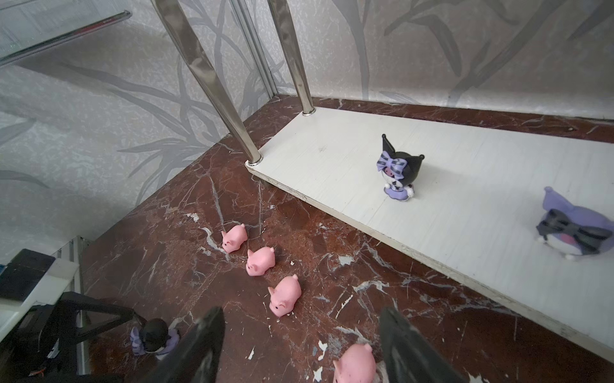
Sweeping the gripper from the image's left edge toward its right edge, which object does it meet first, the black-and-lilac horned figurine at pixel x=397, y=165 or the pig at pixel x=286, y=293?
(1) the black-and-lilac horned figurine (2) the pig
(2)
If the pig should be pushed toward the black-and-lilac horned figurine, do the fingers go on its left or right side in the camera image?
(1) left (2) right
(1)
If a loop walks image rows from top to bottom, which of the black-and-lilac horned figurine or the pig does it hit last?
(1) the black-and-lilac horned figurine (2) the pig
(2)
